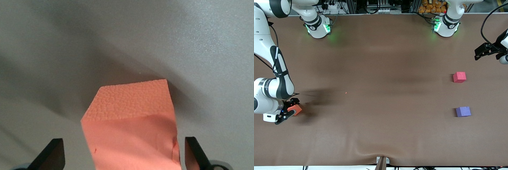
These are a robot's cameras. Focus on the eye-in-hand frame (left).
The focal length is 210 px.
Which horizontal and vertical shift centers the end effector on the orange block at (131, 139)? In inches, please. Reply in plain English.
0.2 inches to the right and 0.8 inches up, roughly.
